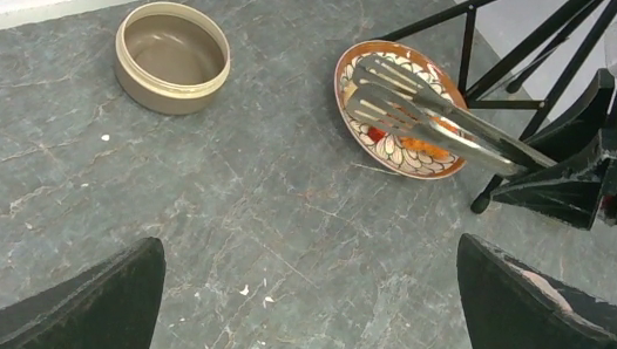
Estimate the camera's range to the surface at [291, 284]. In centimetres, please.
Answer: 50.9 centimetres
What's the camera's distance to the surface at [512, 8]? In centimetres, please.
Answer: 84.1 centimetres
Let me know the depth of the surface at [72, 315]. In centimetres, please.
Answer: 9.2 centimetres
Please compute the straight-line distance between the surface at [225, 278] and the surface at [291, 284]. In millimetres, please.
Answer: 68 millimetres
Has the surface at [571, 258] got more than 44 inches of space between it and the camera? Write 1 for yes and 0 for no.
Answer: 0
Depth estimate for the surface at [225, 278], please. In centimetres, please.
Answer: 48.5 centimetres
